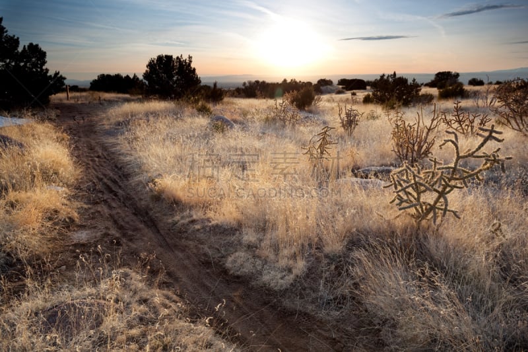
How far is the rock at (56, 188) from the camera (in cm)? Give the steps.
Edges: (46, 186), (66, 190)
Actual size ≈ 39.1 cm
Size in pixels = √((66 - 46)² + (190 - 186)²) = 20 px
Focal length ≈ 310 px
Distance from the camera = focal length · actual size / size in pixels = 310 · 39.1 / 20 = 606.0 cm
